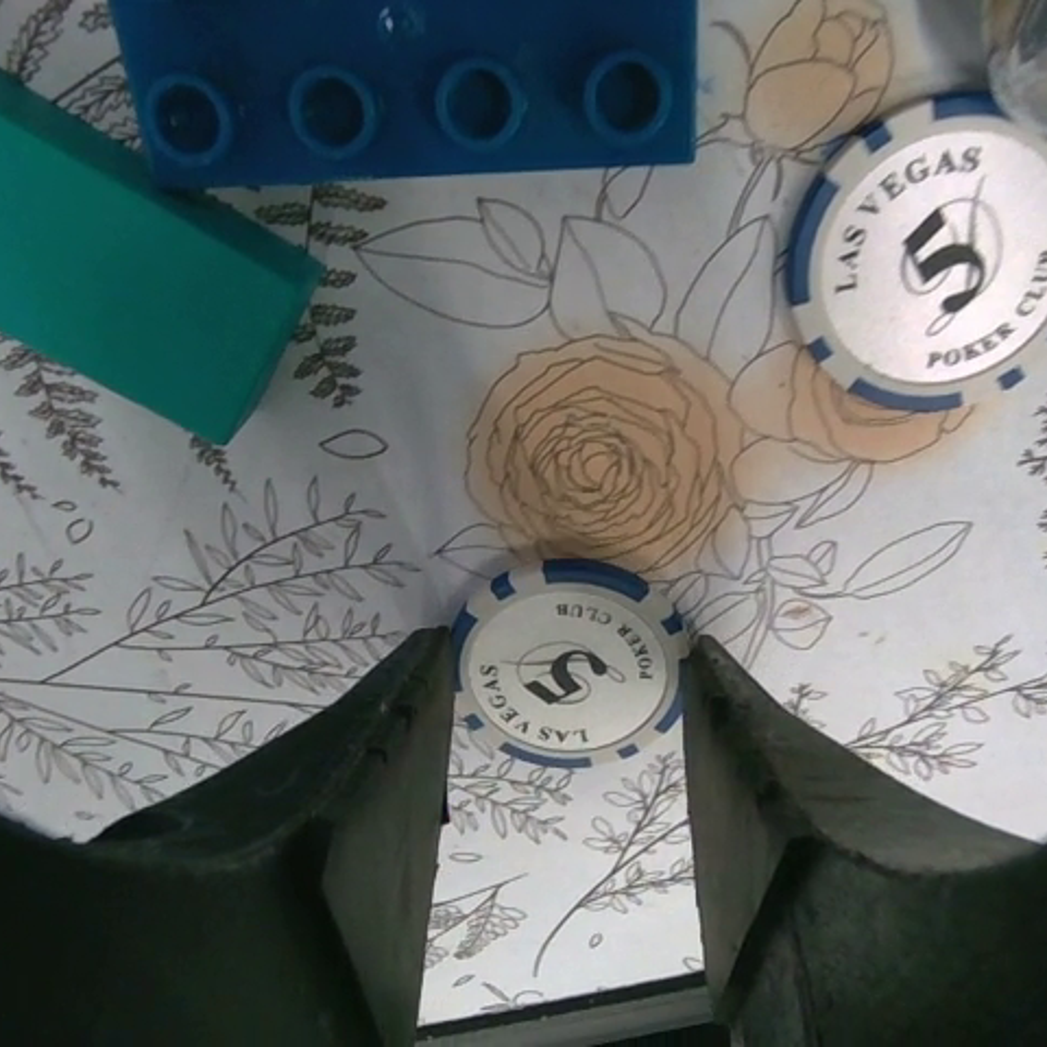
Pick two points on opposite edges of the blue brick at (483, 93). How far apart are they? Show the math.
Actual size ≈ 6.2 cm
Endpoints: (131, 93), (694, 93)
Apparent size = 694 - 131 = 563 px
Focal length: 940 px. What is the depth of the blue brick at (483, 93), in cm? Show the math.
Depth = focal length · actual size / apparent size = 940 · 6.2 / 563 = 10.4 cm
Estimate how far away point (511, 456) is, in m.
0.14
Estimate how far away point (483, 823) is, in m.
0.17
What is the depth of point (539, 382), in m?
0.13
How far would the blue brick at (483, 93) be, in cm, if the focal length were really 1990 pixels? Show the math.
Depth = focal length · actual size / apparent size = 1990 · 6.2 / 563 = 21.9 cm
